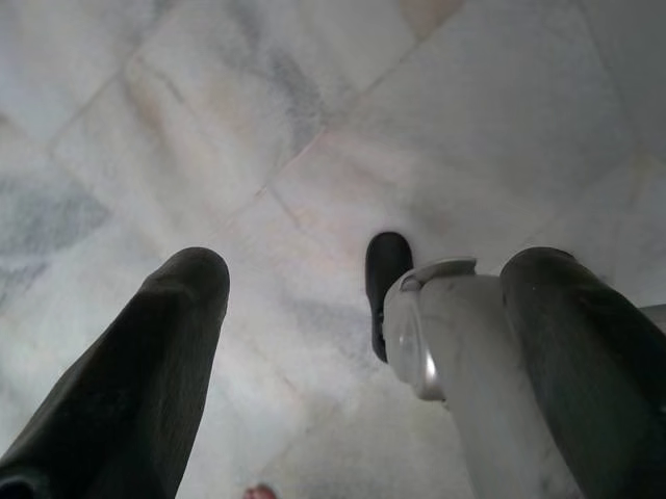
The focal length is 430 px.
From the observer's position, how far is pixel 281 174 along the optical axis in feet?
2.01

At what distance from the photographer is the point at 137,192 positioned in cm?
62.4

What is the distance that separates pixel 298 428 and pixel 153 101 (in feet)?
1.76

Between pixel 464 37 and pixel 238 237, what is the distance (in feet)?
1.41

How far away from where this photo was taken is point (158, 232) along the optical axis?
62.8cm

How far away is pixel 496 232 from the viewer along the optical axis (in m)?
0.61

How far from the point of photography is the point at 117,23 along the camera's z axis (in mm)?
601

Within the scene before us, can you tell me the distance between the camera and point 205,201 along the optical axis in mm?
621

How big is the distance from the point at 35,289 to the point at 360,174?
52.9 centimetres

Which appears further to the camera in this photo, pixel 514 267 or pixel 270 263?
pixel 270 263

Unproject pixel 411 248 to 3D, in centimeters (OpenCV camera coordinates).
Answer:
(11.0, -0.1, 61.5)

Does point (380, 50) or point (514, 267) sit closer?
point (514, 267)

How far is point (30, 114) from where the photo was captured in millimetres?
618

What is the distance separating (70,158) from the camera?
623 millimetres

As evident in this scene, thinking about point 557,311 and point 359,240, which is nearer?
point 557,311

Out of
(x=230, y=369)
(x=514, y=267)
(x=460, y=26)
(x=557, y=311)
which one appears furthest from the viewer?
(x=230, y=369)

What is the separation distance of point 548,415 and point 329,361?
0.57m

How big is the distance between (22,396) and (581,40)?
99.1 cm

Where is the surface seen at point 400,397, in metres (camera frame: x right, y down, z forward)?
(0.097, 0.223, 0.633)

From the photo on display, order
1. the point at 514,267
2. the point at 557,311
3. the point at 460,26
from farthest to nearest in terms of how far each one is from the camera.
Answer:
1. the point at 460,26
2. the point at 514,267
3. the point at 557,311

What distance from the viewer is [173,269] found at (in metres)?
0.09

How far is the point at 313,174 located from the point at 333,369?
29.3 cm

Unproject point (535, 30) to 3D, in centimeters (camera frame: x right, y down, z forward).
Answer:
(27.8, -30.7, 58.1)
